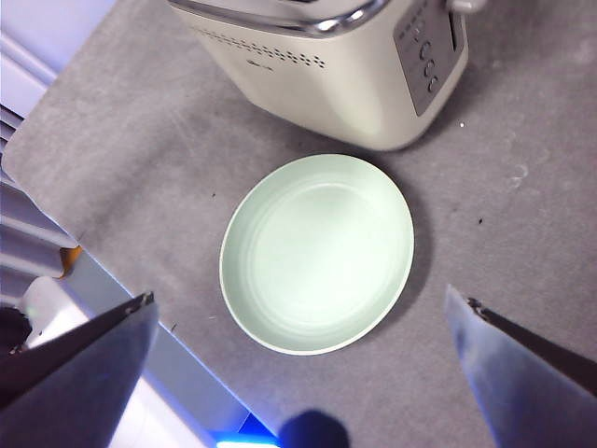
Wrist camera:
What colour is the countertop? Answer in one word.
Grey

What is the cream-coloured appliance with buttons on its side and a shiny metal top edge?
A toaster.

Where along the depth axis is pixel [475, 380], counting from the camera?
0.114 m

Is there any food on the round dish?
No, the dish is empty.

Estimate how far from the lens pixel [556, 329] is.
0.314 m

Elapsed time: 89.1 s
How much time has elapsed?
89.1 s

